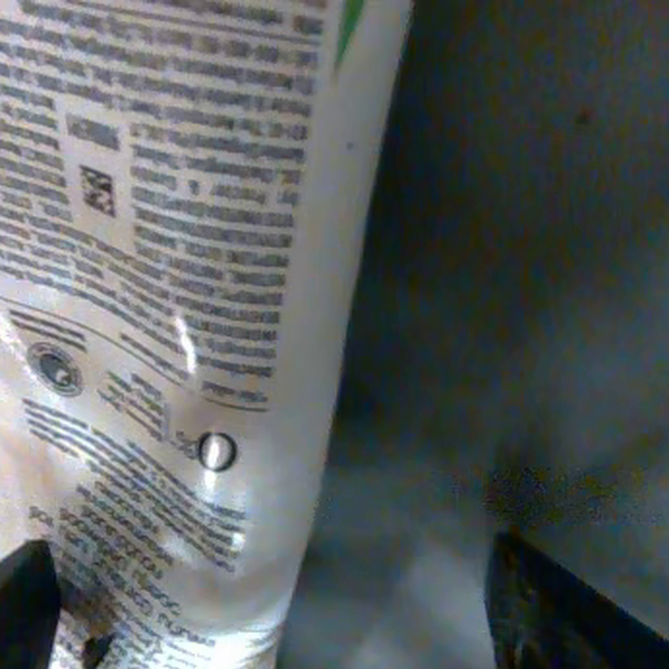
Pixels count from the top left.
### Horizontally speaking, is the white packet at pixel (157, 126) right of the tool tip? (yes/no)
no

